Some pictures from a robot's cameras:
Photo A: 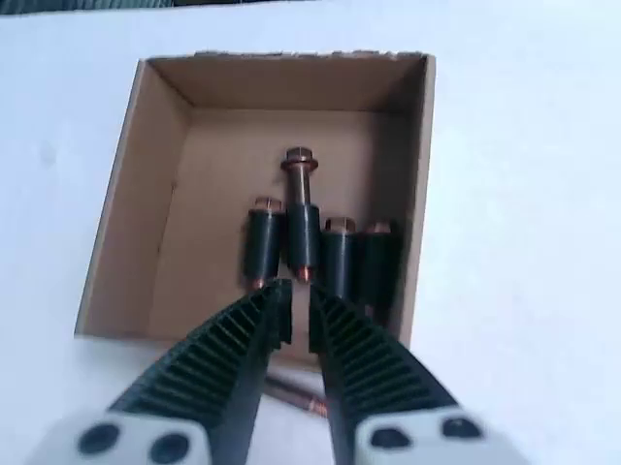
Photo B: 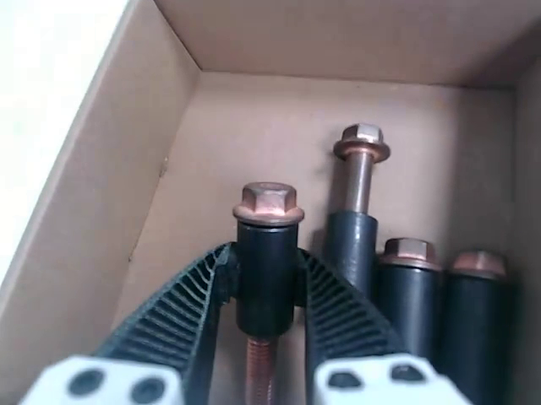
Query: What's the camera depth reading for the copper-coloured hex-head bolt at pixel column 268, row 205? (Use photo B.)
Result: 11.8 cm
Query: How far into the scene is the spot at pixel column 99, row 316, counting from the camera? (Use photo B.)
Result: 15.2 cm
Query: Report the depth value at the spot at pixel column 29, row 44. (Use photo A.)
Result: 32.1 cm
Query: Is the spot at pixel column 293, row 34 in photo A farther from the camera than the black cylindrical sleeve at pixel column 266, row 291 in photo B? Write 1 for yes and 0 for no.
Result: 1
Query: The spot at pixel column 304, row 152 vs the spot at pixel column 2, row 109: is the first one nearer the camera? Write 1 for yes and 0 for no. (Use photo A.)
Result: 1
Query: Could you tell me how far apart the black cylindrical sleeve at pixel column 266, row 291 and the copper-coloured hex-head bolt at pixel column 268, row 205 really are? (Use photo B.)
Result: 2.7 cm
